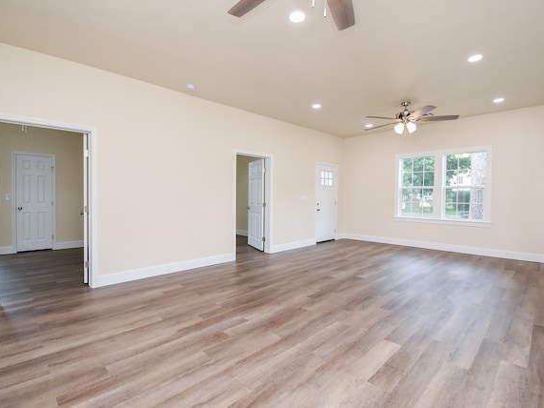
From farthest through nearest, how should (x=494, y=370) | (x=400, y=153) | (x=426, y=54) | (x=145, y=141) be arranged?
(x=400, y=153) > (x=145, y=141) > (x=426, y=54) > (x=494, y=370)

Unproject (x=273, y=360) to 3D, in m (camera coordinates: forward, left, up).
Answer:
(2.16, -0.01, -1.21)

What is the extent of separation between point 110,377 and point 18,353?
937mm

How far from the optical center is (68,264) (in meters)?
4.85

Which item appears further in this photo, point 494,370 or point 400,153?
point 400,153

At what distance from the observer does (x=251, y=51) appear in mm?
3228

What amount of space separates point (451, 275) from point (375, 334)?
2.64 metres

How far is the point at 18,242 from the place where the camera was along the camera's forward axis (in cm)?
574

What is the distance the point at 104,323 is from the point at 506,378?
11.1 feet

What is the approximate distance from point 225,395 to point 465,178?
657 cm

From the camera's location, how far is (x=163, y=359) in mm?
2132

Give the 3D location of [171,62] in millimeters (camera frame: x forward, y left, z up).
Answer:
(3475, 1267, 1786)

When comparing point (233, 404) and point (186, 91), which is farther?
point (186, 91)

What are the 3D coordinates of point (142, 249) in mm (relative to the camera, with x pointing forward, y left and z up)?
(4125, 1954, -681)

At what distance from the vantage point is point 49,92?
3.29 m

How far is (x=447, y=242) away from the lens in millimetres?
6436

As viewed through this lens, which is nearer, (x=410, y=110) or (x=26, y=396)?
(x=26, y=396)

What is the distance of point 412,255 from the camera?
5885 millimetres

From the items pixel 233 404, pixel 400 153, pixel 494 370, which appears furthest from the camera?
pixel 400 153

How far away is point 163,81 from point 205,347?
3620 millimetres

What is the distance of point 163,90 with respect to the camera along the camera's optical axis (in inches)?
168

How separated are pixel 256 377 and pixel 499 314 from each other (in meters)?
2.82

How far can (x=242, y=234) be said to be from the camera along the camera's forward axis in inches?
346
